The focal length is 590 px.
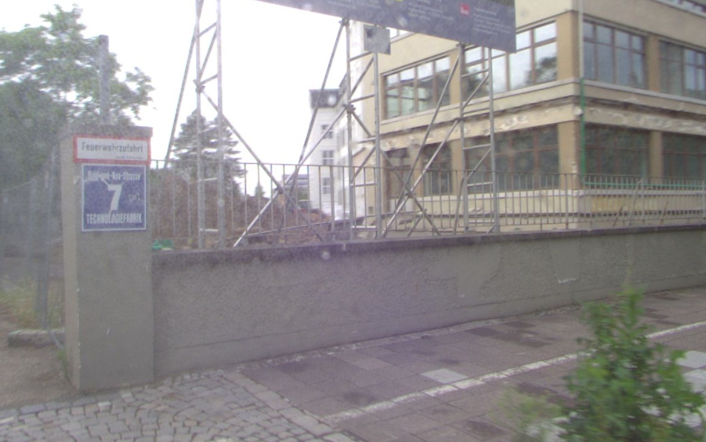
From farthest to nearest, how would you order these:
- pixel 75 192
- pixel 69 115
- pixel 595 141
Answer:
pixel 69 115
pixel 595 141
pixel 75 192

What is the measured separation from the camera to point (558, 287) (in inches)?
311

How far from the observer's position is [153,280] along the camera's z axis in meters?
4.66

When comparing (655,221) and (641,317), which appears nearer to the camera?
(641,317)

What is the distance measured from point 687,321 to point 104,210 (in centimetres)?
659

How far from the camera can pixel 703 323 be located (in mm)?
7254

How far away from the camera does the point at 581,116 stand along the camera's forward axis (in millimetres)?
23879

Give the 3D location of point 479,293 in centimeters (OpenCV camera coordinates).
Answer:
(145, 79, 702)

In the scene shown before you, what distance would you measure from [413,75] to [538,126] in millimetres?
9795

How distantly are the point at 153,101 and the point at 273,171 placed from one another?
2640cm

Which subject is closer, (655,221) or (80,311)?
(80,311)

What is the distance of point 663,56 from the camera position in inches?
1183

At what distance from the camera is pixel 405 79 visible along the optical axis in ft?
112

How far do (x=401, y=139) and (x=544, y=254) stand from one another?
2433 centimetres

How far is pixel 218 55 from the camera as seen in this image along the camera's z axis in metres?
5.58

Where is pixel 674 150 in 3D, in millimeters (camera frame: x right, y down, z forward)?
(16865, -3621, 32539)

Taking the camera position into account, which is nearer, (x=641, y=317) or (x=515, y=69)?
(x=641, y=317)

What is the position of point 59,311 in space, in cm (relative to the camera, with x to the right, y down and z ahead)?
(-438, 129, 853)

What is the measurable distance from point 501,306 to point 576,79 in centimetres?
1893

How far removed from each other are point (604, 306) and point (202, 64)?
596 cm

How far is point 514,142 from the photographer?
30987mm

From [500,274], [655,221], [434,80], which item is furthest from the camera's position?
[434,80]

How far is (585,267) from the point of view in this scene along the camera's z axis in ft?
27.0
